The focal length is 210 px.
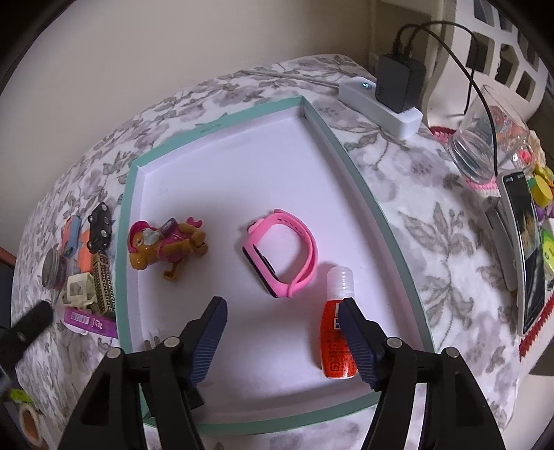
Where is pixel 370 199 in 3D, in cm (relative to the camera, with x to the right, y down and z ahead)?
(6.8, -3.4, 14.9)

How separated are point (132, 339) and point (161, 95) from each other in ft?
1.58

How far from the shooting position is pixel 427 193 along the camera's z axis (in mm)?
171

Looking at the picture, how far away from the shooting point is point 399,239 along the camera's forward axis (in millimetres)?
159

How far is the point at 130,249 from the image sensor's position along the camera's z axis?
0.15 m

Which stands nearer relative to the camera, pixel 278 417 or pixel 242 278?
pixel 278 417

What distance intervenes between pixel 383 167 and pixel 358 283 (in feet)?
0.40

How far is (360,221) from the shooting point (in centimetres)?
16.8

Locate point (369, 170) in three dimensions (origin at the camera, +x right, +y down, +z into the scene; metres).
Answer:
(0.088, -0.073, 0.190)

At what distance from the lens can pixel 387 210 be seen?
0.17m

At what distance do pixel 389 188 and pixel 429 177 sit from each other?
0.186 feet

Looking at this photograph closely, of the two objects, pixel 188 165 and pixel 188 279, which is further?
pixel 188 165

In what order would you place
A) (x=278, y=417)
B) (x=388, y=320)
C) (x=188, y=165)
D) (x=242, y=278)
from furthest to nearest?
(x=188, y=165) > (x=242, y=278) > (x=388, y=320) > (x=278, y=417)

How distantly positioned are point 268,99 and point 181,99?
0.664 feet

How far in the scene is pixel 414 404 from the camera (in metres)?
0.11

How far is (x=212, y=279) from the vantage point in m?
0.17

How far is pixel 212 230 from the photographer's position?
186mm
